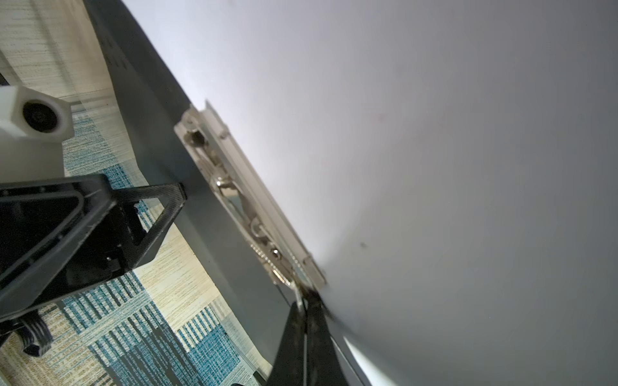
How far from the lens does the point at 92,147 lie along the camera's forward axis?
581 millimetres

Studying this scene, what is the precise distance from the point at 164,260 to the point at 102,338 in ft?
0.659

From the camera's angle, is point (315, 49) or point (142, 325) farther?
point (142, 325)

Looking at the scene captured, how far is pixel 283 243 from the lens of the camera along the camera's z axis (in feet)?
0.301

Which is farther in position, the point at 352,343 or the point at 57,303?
the point at 57,303

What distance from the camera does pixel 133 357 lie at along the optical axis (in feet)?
1.830

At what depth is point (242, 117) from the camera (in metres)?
0.063

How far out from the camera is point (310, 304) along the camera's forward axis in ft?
0.287

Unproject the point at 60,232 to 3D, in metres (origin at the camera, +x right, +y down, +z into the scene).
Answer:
(-0.141, 0.023, 0.125)

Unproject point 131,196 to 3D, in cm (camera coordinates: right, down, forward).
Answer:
(-14.6, 0.4, 18.3)

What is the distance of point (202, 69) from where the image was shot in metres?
0.066

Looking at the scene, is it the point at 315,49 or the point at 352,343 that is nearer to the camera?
the point at 315,49

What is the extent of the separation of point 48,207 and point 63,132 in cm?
8.0

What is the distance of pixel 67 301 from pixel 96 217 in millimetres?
621

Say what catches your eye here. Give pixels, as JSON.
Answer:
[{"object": "clip", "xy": [247, 201]}]

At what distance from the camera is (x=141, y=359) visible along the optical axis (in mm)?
566

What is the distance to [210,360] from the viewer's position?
651 millimetres

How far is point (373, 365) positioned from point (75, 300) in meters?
0.738
